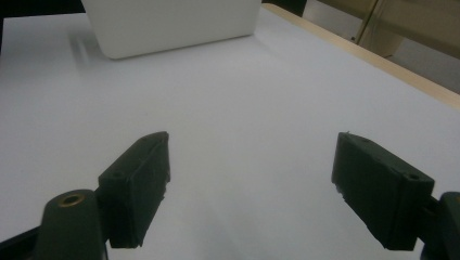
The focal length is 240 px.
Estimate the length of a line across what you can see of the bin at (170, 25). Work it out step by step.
Real span ≈ 25.3 cm
Edge pixels: (93, 29), (254, 29)
Span in pixels = 254 − 93 = 161 px
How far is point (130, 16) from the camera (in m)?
0.306
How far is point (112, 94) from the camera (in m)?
0.282
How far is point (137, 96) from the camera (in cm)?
28.2
